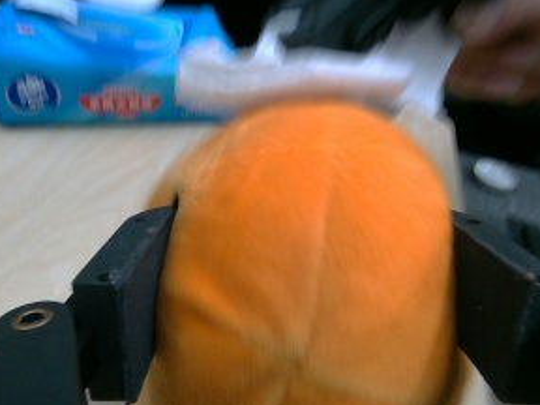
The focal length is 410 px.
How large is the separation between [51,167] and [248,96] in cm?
22.1

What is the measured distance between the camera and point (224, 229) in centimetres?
7.8

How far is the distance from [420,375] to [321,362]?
0.065ft

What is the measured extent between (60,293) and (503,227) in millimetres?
1371

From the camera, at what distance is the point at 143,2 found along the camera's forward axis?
1.232 ft

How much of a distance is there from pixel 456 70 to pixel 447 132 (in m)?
0.242

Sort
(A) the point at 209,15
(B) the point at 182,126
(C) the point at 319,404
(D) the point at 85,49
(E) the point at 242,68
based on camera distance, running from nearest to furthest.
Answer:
(C) the point at 319,404
(E) the point at 242,68
(D) the point at 85,49
(B) the point at 182,126
(A) the point at 209,15

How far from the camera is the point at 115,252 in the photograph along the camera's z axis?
0.075m

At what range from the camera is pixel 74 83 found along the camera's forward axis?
0.294 meters

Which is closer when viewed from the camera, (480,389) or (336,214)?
(336,214)

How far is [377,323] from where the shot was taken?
72 mm

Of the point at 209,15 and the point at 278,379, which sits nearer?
the point at 278,379

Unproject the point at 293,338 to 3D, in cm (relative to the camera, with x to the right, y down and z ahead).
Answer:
(0.4, 2.3, 7.0)

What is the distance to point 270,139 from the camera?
0.272ft

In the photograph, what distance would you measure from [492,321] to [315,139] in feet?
0.158

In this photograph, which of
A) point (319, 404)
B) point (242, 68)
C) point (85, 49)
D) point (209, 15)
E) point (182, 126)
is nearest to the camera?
point (319, 404)

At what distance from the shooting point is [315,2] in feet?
0.391

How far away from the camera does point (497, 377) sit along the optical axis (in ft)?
0.236

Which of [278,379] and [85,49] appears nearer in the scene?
[278,379]

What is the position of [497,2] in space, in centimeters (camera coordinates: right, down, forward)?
(8.0, -7.0, 14.3)

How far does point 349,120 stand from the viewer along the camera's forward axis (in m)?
0.088

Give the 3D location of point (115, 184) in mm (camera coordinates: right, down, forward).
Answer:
(-106, -12, 277)

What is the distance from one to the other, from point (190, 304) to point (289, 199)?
2.7 cm
